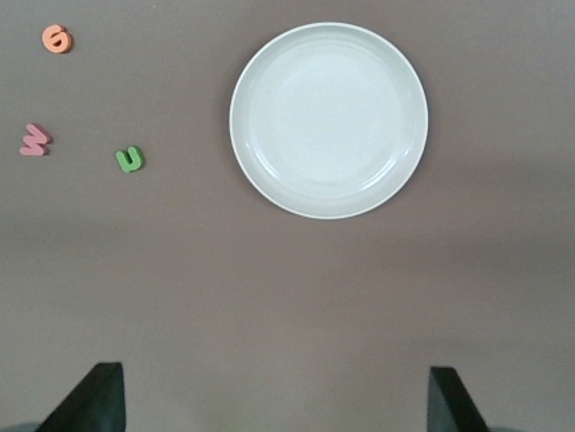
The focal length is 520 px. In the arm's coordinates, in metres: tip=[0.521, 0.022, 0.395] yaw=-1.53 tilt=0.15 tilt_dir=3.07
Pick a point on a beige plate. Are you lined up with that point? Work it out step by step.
Beige plate: at (329, 121)
Going straight down, the gripper lands at: (306, 146)
Gap right in the picture ~ 0.023 m
Gap up in the picture ~ 0.027 m
Picture right, in the arm's axes = (cos(yaw), sin(yaw)) = (cos(-1.53), sin(-1.53)) = (0.041, -0.999)
Picture up, in the arm's axes = (-sin(yaw), cos(yaw)) = (0.999, 0.041)
Move = gap right * picture right + gap up * picture up = 0.023 * (0.041, -0.999) + 0.027 * (0.999, 0.041) = (0.028, -0.022) m
Target = tip + move = (0.521, 0.022) + (0.028, -0.022) = (0.549, 0.000) m
Distance to move = sqrt(0.028**2 + (-0.022)**2) = 0.036 m
Lined up (within 0.02 m)? 0.036 >= 0.02, so no
